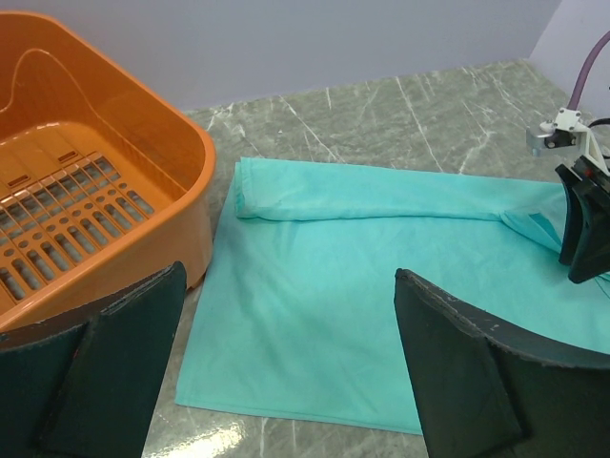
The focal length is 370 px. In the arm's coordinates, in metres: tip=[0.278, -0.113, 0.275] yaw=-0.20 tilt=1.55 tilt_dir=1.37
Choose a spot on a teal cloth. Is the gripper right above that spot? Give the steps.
Teal cloth: at (295, 339)
Where the gripper would land: (272, 418)
Gap right in the picture: about 0.020 m
Gap up in the picture: about 0.078 m
Picture right, in the arm's axes = (cos(yaw), sin(yaw)) = (cos(-0.20), sin(-0.20)) = (0.980, -0.199)
Picture up, in the arm's axes = (-sin(yaw), cos(yaw)) = (0.199, 0.980)
Move = gap right * picture right + gap up * picture up = 0.020 * (0.980, -0.199) + 0.078 * (0.199, 0.980) = (0.035, 0.072) m
Goal = tip + move = (0.278, -0.113) + (0.035, 0.072) = (0.313, -0.041) m
Distance to move = sqrt(0.035^2 + 0.072^2) = 0.080 m
Lined up (within 0.02 m)? 0.080 >= 0.02, so no
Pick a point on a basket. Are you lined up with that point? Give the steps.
Basket: at (107, 169)
Where the gripper would land: (272, 418)
Gap right in the picture: about -0.242 m
Gap up in the picture: about 0.290 m
Picture right, in the arm's axes = (cos(yaw), sin(yaw)) = (cos(-0.20), sin(-0.20)) = (0.980, -0.199)
Picture up, in the arm's axes = (-sin(yaw), cos(yaw)) = (0.199, 0.980)
Move = gap right * picture right + gap up * picture up = -0.242 * (0.980, -0.199) + 0.290 * (0.199, 0.980) = (-0.179, 0.332) m
Goal = tip + move = (0.278, -0.113) + (-0.179, 0.332) = (0.099, 0.219) m
Distance to move = sqrt((-0.179)^2 + 0.332^2) = 0.377 m
Lined up (within 0.02 m)? 0.377 >= 0.02, so no
